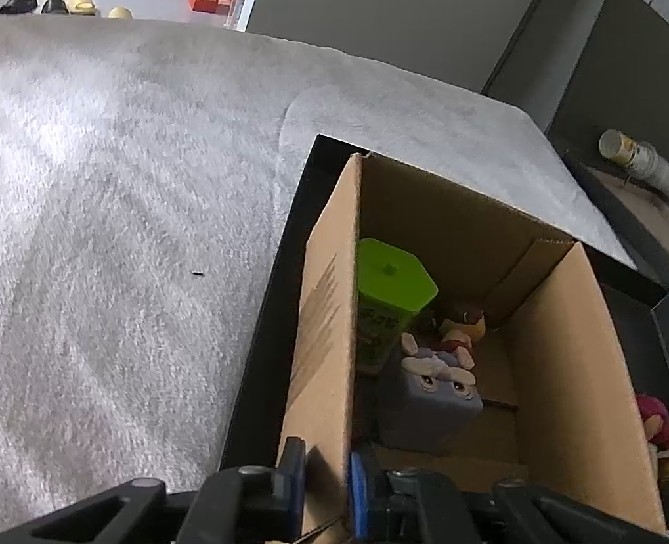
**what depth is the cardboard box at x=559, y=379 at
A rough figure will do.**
23cm.

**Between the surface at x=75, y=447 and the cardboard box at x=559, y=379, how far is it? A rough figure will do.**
23cm.

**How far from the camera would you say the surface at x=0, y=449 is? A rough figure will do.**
17cm.

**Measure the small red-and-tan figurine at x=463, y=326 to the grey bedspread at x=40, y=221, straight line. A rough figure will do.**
25cm.

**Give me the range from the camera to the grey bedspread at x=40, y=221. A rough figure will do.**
26cm.

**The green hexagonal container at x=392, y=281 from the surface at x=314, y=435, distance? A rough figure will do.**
9cm.

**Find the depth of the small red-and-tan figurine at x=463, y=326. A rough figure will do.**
26cm.

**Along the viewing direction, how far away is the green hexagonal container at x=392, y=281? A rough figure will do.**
22cm.

